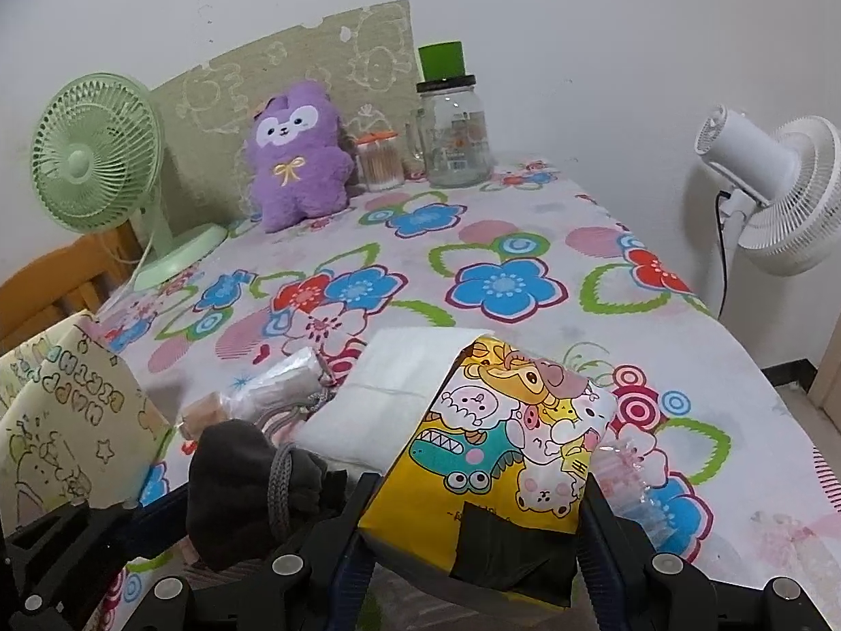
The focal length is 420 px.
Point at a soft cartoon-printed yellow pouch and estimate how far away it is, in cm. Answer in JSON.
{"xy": [474, 514], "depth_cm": 9.2}
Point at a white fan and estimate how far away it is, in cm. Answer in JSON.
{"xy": [799, 178], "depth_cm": 43.5}
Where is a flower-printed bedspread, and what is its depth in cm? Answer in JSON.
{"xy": [519, 255], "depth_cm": 32.3}
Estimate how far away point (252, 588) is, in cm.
6.4
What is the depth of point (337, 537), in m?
0.085
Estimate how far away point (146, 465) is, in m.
0.194
